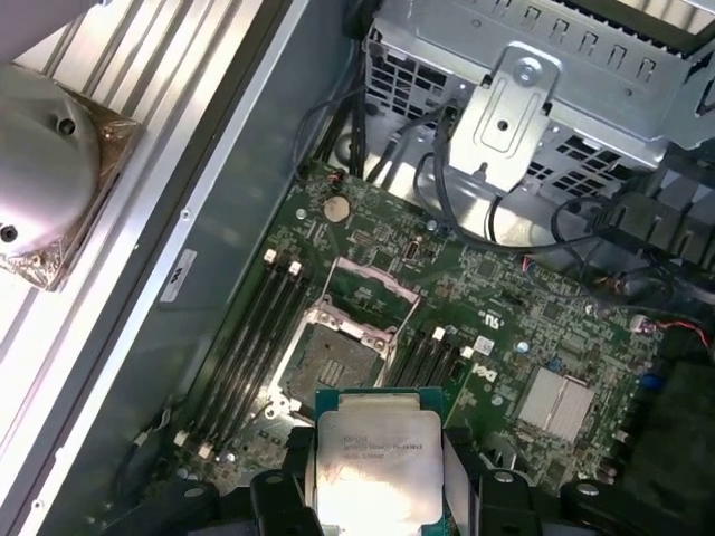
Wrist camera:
**Which is nearer to us in this shot, the surface at 265,24 or the green motherboard at 503,324?
A) the green motherboard at 503,324 B) the surface at 265,24**
B

**How much distance lies between the green motherboard at 503,324 and the cpu cover at 369,293, point to point?
A) 38.7 centimeters B) 20.0 centimeters C) 10.4 centimeters**
C

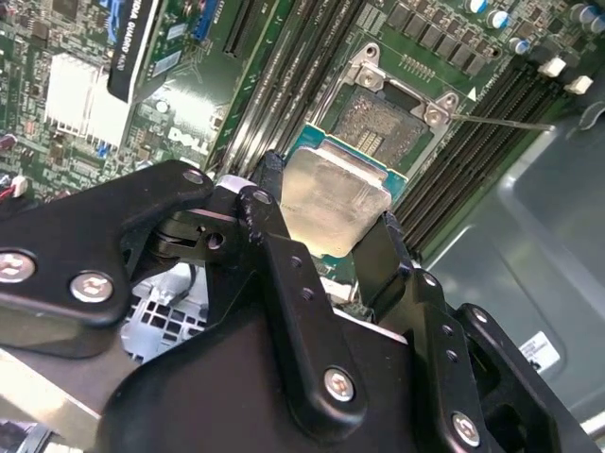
**Which is nearer to us in this shot, the thin locking lever at 501,122 or the cpu at 331,196?
A) the thin locking lever B) the cpu**
B

**How much distance lies between the surface at 53,142 and the surface at 80,85, point to point?
A) 5.1 centimeters B) 10.3 centimeters C) 7.2 centimeters D) 14.7 centimeters**
A

